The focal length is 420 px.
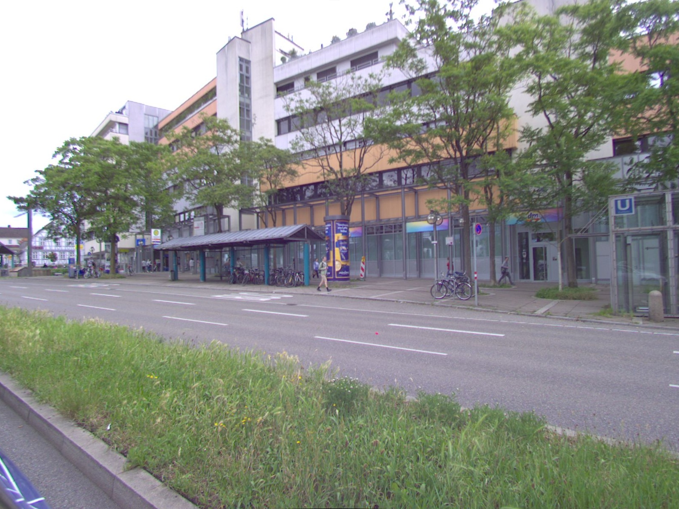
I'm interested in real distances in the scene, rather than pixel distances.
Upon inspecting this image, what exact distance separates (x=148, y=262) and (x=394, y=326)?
157 ft

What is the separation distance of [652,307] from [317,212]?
88.1 ft

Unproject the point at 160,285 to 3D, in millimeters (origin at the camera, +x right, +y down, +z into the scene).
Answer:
(-12838, 2184, 30359)

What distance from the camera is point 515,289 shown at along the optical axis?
2225 cm

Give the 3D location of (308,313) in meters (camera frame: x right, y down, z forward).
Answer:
(-1.06, 1.95, 14.50)

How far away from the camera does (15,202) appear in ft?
132

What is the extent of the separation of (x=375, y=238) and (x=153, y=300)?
742 inches

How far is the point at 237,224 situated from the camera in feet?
144

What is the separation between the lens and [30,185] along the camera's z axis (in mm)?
39035

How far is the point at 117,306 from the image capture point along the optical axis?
1622cm

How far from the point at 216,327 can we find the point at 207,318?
241cm

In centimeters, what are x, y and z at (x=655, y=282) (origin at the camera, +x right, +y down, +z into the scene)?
(1746, 152, 2348)

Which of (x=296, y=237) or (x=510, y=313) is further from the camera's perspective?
(x=296, y=237)

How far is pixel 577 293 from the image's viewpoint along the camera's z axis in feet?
56.8

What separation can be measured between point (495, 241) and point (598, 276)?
22.4 feet

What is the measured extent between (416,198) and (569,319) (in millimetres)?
20094

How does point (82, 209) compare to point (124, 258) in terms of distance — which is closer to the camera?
point (82, 209)

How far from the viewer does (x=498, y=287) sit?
23306mm

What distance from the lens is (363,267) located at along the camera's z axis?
97.3 feet

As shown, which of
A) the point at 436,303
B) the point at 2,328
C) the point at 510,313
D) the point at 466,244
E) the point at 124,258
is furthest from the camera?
the point at 124,258

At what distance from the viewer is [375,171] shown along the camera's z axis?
33.9 metres

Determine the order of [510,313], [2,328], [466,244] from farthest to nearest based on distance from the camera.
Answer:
1. [466,244]
2. [510,313]
3. [2,328]

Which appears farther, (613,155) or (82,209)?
(82,209)
